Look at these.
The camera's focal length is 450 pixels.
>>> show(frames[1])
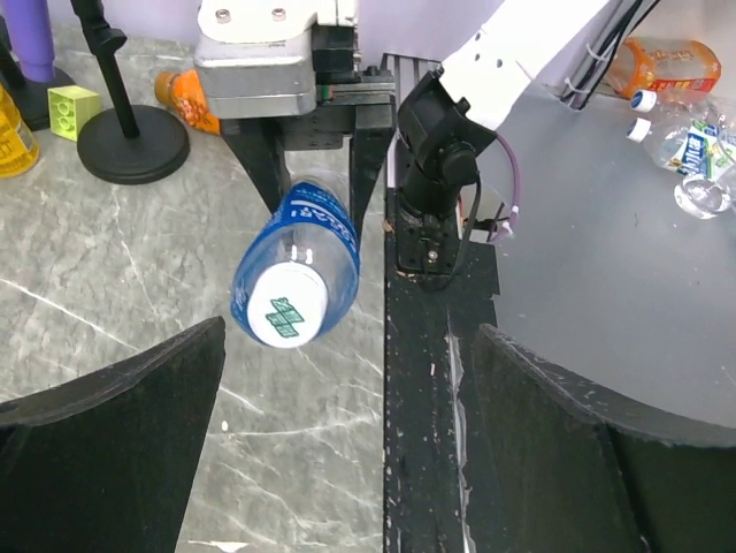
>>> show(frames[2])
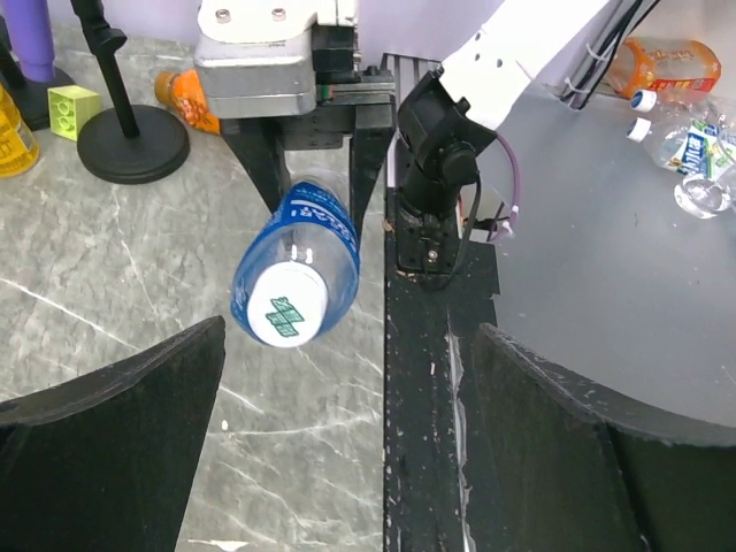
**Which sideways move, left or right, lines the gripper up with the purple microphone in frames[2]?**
left

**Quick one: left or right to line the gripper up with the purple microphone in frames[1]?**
left

